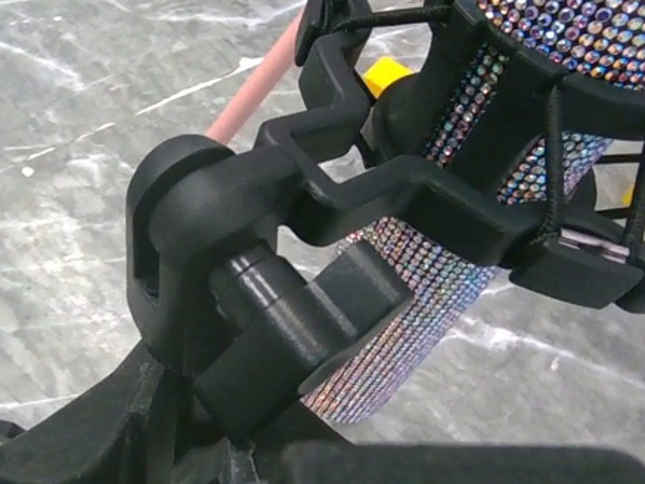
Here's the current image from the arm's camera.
- How far is the spot at pixel (x=443, y=45) from me, looking through this camera?
- 12 cm
- Tell me how far into the scene the spot at pixel (x=465, y=114) sits, measured from the camera.
- 12 cm
- How far is the spot at pixel (x=443, y=45) to the spot at pixel (x=135, y=18)?
- 37 cm
- distance camera the spot at pixel (x=76, y=117)
- 38 cm
